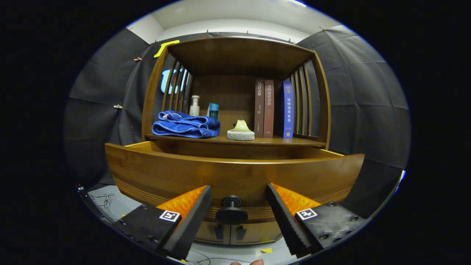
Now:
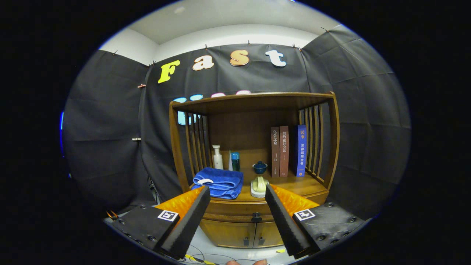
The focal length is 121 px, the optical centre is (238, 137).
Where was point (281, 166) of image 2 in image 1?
[265, 121]
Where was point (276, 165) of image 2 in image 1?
[260, 120]
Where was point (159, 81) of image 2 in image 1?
[155, 55]
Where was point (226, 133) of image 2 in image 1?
[209, 92]
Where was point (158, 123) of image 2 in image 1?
[142, 92]
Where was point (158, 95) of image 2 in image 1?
[150, 67]
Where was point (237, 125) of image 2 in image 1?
[221, 86]
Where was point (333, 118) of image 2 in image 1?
[318, 67]
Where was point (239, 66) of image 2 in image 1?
hidden
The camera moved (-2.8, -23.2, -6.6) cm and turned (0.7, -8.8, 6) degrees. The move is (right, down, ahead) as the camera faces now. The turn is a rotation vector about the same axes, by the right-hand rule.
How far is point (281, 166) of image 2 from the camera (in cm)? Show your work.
In image 1: (265, 121)
Lens distortion: too large to triangulate
Depth by eye ~ 51.4 cm
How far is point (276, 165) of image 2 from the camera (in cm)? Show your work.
In image 1: (260, 120)
Lens distortion: too large to triangulate
Depth by eye ~ 51.7 cm
